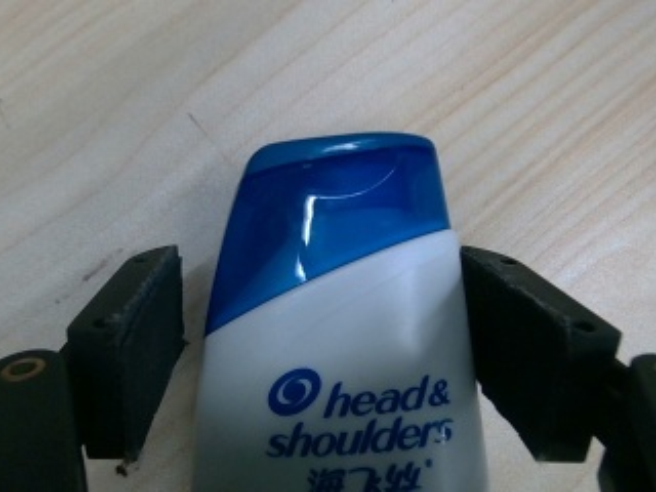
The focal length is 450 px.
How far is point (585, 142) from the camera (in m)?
0.12
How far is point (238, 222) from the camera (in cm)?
8.7
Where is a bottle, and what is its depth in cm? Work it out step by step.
Position in the image: (347, 390)
Opposite edges: (208, 312), (466, 312)
Size in the image = 466 - 208 = 258 px
Real size ≈ 4.7 cm
Distance = focal length * real size / size in the image = 450 * 4.7 / 258 = 8.2 cm
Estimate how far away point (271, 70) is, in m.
0.12
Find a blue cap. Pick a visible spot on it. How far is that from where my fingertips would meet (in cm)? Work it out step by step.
Where the fingertips would meet: at (316, 275), depth ≈ 11.4 cm
Blue cap: at (337, 210), depth ≈ 8.3 cm
Ahead = object depth - fingertip depth = 8.3 - 11.4 = -3.1 cm
Right of the fingertips ≈ 0.1 cm
Down from the fingertips ≈ -1.4 cm
Straight-line distance = sqrt(ahead^2 + right^2 + down^2) = sqrt((-3.1)^2 + 0.1^2 + (-1.4)^2) = 3.4 cm
